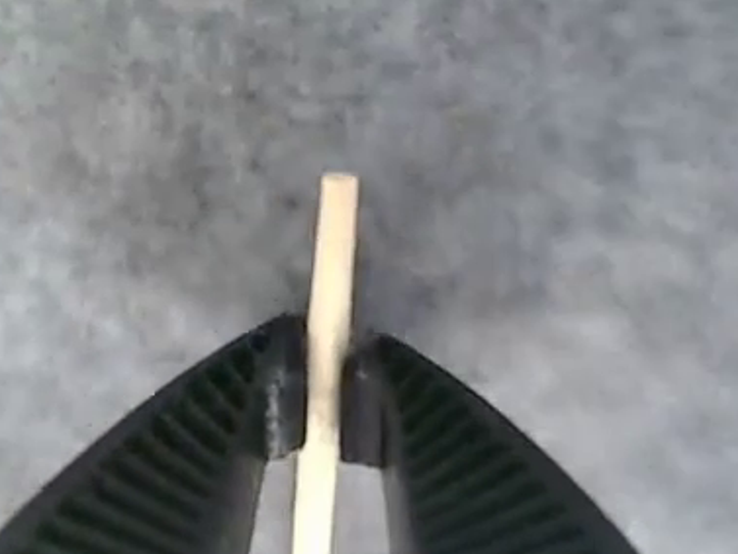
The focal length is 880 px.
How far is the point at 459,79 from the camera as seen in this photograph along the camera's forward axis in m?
0.11

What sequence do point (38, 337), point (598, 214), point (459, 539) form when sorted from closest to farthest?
point (459, 539), point (598, 214), point (38, 337)

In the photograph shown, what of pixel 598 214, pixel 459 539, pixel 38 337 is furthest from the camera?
pixel 38 337

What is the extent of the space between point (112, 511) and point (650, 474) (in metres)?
0.08

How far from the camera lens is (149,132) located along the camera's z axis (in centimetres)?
11.8

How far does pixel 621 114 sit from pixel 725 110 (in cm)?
1.2

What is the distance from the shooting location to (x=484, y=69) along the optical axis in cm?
10.7

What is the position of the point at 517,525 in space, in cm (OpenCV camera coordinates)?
(1.5, 2.5, 9.3)

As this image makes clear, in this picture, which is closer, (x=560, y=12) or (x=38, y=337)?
(x=560, y=12)

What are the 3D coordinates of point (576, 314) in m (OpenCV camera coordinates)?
(0.028, 0.005, 0.120)

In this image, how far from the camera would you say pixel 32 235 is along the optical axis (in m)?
0.13

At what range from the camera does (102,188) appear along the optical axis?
0.12 metres

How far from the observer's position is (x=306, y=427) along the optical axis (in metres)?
0.12

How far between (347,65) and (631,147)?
0.122 ft

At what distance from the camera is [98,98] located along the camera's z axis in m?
0.12

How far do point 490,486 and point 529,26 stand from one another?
54 mm

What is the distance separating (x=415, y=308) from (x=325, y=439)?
0.076 feet

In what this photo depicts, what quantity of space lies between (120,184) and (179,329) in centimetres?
2.3

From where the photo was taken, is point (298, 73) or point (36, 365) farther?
point (36, 365)

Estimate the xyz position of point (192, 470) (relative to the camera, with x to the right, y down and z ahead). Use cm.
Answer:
(-2.0, 2.1, 10.1)

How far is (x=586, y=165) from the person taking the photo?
0.363 ft

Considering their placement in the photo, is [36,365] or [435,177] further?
[36,365]

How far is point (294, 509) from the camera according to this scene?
0.14 metres
